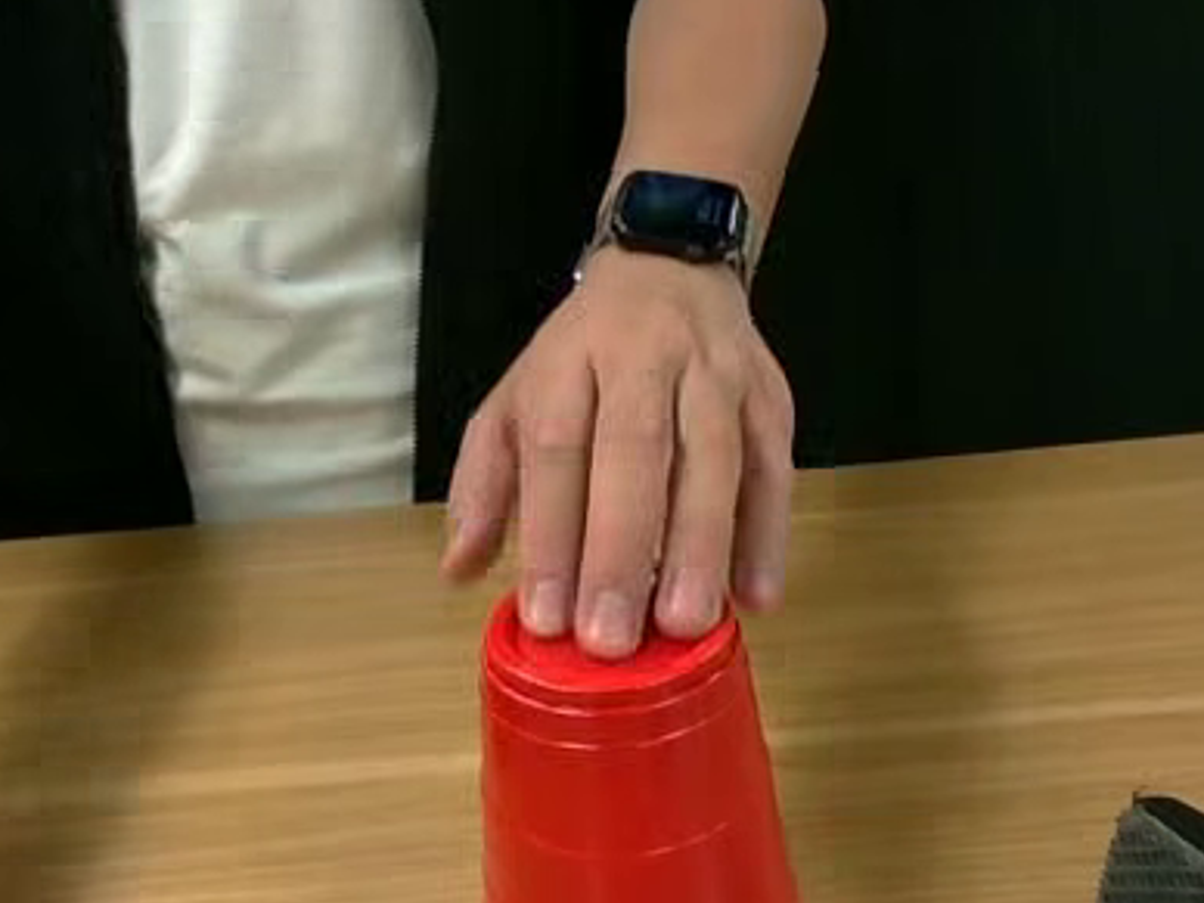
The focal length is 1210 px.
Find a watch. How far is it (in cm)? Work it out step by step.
Position in the image: (671, 215)
Edge pixels: (599, 222), (754, 230)
Size in the image = sqrt((754 - 599)^2 + (230 - 222)^2) = 155 px
Actual size: about 4.9 cm
Distance from the camera = focal length * actual size / size in the image = 1210 * 4.9 / 155 = 38.3 cm
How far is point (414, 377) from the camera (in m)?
0.660
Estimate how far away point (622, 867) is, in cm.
27.3
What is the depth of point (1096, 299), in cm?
82.5
